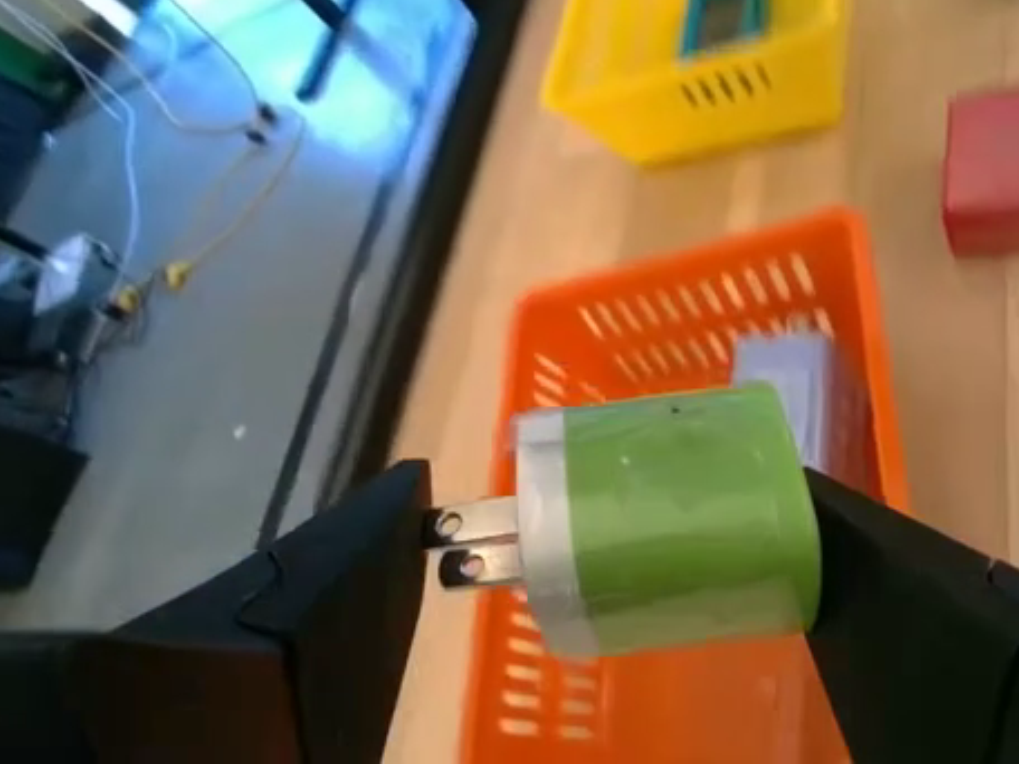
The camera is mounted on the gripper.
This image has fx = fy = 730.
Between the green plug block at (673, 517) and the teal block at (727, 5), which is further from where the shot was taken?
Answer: teal block
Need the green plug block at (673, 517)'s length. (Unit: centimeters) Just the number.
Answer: 4.9
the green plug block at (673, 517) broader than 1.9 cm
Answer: yes
